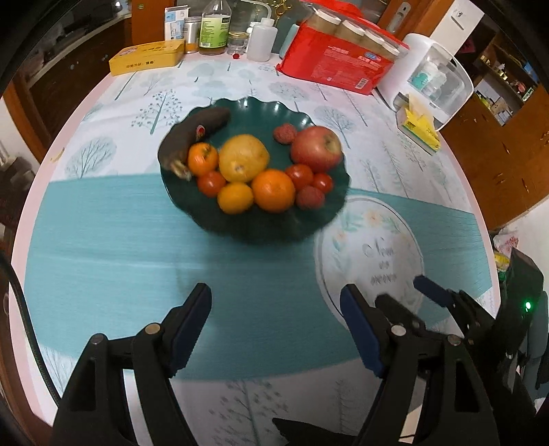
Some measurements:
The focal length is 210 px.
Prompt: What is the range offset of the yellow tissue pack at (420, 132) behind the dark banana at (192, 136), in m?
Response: Around 0.199 m

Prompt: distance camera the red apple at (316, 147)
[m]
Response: Around 0.230 m

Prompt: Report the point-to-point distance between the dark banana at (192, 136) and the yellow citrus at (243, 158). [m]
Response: Around 0.073 m

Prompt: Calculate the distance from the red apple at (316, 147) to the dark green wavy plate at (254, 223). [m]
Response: Around 0.115 m

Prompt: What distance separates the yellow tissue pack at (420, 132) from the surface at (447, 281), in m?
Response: Around 0.383 m

